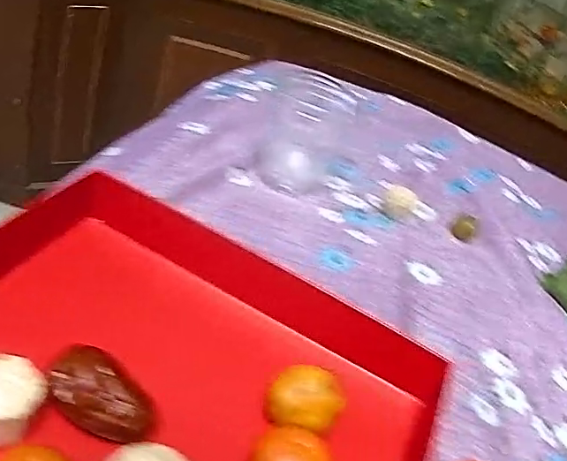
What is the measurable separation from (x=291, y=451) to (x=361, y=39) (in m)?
1.21

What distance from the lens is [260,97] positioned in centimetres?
58.8

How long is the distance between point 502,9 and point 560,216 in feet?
2.91

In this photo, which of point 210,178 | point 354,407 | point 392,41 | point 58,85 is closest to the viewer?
point 354,407

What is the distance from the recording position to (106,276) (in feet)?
0.94

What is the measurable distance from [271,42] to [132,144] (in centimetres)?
99.0

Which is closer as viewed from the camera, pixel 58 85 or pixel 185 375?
pixel 185 375

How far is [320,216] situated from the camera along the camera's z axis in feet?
1.38

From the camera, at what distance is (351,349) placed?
28.7 centimetres

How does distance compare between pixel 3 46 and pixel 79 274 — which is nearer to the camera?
pixel 79 274

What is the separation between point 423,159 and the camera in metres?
0.59

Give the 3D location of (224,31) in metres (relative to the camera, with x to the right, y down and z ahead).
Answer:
(-0.159, -0.521, 1.342)

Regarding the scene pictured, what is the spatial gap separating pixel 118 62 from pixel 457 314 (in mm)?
1350

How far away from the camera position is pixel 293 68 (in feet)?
2.35

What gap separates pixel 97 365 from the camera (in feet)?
0.67

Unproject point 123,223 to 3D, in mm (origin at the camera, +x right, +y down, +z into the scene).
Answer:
(-95, -7, 313)

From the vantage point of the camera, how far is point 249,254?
0.949ft

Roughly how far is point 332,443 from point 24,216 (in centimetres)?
19.4

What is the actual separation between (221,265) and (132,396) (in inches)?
4.27

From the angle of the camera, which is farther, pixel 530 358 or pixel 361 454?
pixel 530 358

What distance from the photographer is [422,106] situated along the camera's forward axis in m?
1.32

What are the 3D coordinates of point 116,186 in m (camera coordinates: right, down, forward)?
(-0.096, -0.028, 0.305)

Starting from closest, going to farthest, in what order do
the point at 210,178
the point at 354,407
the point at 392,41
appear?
the point at 354,407 → the point at 210,178 → the point at 392,41
